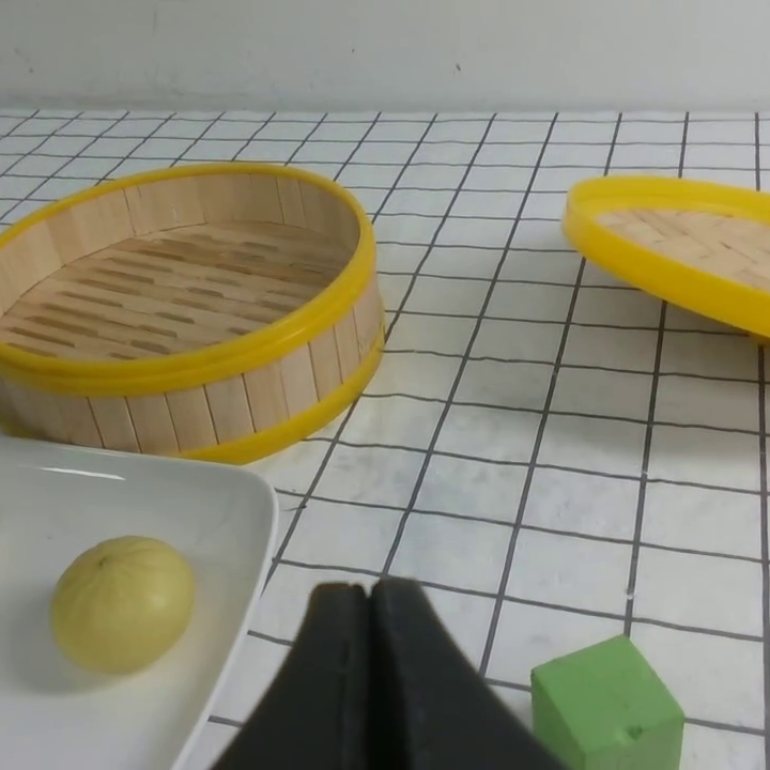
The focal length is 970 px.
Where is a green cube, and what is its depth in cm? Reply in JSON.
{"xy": [607, 712], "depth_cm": 30.4}
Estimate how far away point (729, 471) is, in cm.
43.7
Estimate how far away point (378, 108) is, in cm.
86.4
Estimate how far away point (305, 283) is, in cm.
55.7
